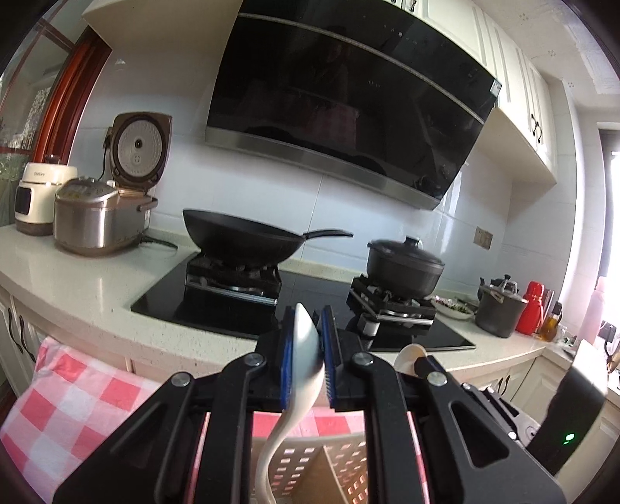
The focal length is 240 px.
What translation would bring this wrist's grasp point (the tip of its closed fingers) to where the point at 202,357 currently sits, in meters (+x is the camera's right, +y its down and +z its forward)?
(-0.144, 0.103, 0.149)

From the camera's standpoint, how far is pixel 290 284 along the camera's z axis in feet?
2.268

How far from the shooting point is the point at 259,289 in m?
0.523

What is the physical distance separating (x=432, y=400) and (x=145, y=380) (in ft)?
1.342

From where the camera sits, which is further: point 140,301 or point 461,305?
point 461,305

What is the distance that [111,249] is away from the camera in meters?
0.469

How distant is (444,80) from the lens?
53.0cm

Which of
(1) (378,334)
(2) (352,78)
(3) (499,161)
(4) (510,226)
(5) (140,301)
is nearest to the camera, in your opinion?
(5) (140,301)

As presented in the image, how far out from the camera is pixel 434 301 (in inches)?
33.02

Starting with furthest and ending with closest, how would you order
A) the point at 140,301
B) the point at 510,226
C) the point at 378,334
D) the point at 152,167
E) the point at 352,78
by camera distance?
1. the point at 510,226
2. the point at 152,167
3. the point at 352,78
4. the point at 378,334
5. the point at 140,301

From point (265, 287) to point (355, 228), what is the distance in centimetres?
52.3

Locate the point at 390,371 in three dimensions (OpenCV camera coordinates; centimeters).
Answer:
(2.6, 3.7, 6.7)

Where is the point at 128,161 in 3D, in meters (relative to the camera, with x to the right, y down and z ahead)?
(-0.632, -0.326, 0.612)

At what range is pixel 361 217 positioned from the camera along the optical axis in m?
0.923

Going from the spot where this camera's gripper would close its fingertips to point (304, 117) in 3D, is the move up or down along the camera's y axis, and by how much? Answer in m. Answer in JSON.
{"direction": "up", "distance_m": 0.452}

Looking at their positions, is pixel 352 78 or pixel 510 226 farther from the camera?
pixel 510 226

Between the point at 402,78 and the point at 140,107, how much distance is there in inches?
38.14

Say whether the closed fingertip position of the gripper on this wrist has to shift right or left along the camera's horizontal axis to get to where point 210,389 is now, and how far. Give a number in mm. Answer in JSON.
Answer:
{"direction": "left", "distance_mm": 31}

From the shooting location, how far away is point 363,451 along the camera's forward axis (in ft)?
0.541

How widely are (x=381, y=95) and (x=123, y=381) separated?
0.926 m

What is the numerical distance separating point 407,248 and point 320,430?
1.631 feet

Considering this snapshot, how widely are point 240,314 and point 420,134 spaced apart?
763 mm

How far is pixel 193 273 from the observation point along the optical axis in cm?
47.3

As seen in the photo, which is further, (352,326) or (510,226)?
(510,226)

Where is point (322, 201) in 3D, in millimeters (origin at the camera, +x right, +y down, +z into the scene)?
(49, -201, 878)

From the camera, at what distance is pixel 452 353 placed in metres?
0.462

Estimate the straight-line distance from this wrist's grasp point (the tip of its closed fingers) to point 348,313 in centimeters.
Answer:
47.4
